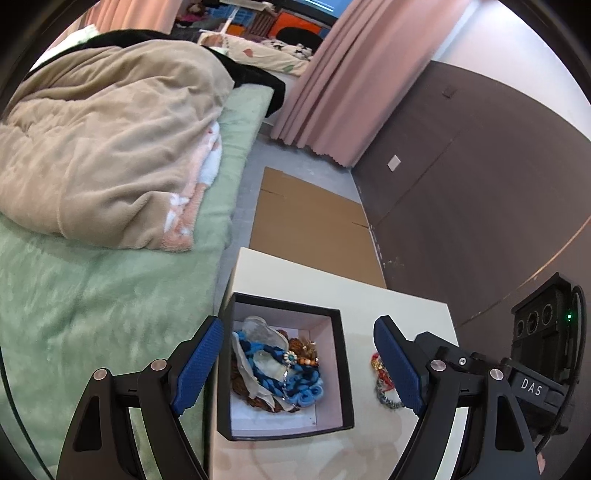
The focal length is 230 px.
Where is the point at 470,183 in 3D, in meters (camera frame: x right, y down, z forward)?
(0.723, -0.306, 0.710)

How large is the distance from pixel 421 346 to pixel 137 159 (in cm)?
34.6

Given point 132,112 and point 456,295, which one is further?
point 456,295

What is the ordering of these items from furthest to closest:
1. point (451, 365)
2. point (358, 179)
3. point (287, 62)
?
1. point (358, 179)
2. point (287, 62)
3. point (451, 365)

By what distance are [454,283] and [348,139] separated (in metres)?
1.214

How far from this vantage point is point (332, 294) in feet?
0.994

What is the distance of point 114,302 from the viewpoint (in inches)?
6.67

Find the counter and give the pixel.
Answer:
(391,306)

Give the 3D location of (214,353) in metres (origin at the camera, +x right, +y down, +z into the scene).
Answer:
(-0.039, 0.046, 0.095)

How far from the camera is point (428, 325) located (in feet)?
1.160

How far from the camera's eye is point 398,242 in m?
1.073

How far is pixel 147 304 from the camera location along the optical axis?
0.616ft

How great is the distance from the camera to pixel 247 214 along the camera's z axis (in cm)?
96.1

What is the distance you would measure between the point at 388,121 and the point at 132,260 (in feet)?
5.685

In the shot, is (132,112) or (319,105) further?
(319,105)

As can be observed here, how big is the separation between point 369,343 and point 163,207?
0.308 meters

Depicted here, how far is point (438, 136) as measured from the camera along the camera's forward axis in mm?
904

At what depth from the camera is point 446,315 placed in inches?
15.45
